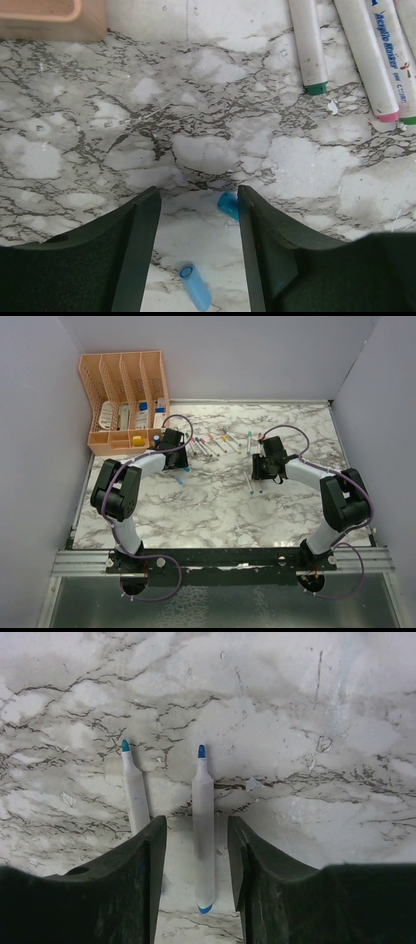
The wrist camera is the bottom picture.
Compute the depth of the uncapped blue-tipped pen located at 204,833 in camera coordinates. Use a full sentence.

The uncapped blue-tipped pen located at 204,833 is at a depth of 15.5 centimetres.

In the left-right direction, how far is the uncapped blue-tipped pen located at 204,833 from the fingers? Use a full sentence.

With respect to the gripper tips, the lateral displacement of the uncapped blue-tipped pen located at 204,833 is 0.4 centimetres to the right.

